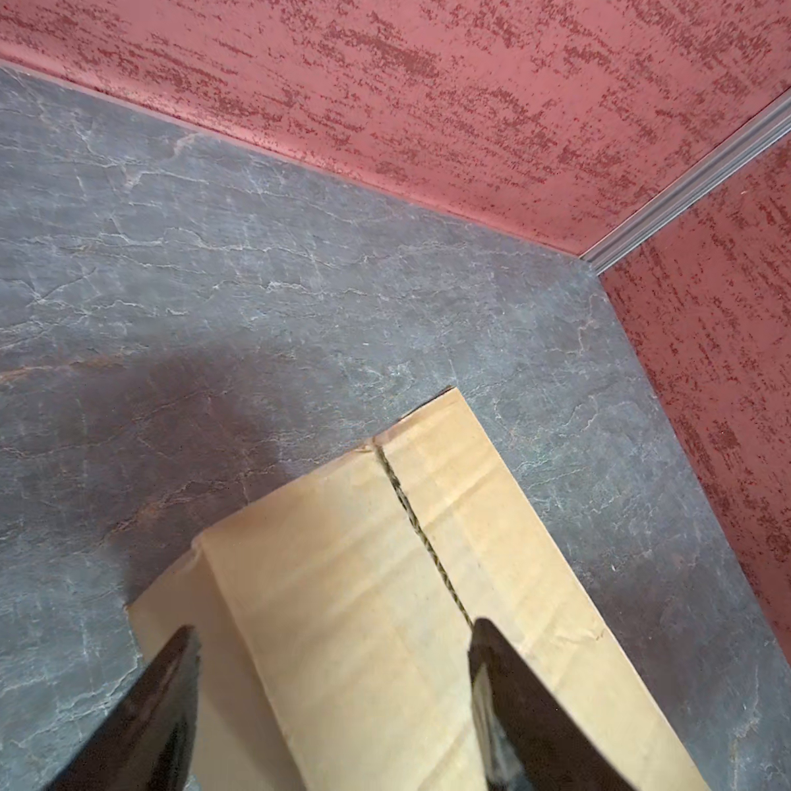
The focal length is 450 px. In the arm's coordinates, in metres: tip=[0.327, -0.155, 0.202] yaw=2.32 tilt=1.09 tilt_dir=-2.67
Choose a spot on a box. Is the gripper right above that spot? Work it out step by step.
Box: pixel (333, 588)
Going straight down, the gripper lands at: (277, 658)
Offset right in the image ≈ 0.016 m
Offset up in the image ≈ 0.016 m
Image right, in the arm's axes = (cos(yaw), sin(yaw)) = (cos(2.32), sin(2.32)) = (-0.681, 0.732)
Image up, in the arm's axes = (-sin(yaw), cos(yaw)) = (-0.732, -0.681)
Move = offset right × image right + offset up × image up = 0.016 × (-0.681, 0.732) + 0.016 × (-0.732, -0.681) = (-0.023, 0.001) m
Goal = tip + move = (0.327, -0.155) + (-0.023, 0.001) = (0.304, -0.154) m
Distance to move = √((-0.023)² + 0.001²) = 0.023 m
Lined up (within 0.02 m)? 0.023 ≥ 0.02, so no
